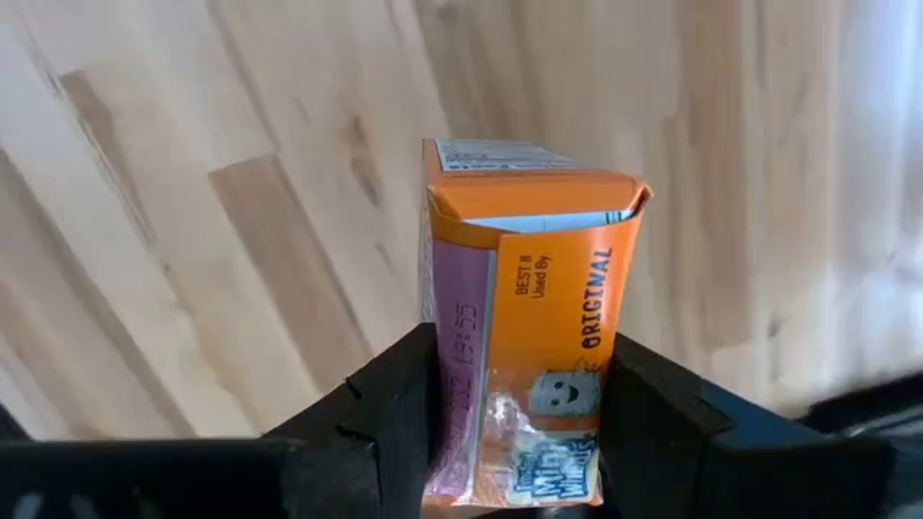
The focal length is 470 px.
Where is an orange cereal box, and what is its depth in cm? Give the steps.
Position in the image: (527, 302)
Edges: (436, 324), (617, 324)
Size in the image = 617 - 436 = 181 px
Physical size: about 3.3 cm
Distance from the camera = focal length * physical size / size in the image = 470 * 3.3 / 181 = 8.6 cm
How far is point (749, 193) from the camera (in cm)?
28.8
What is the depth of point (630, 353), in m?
0.085
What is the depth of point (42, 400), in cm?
29.1
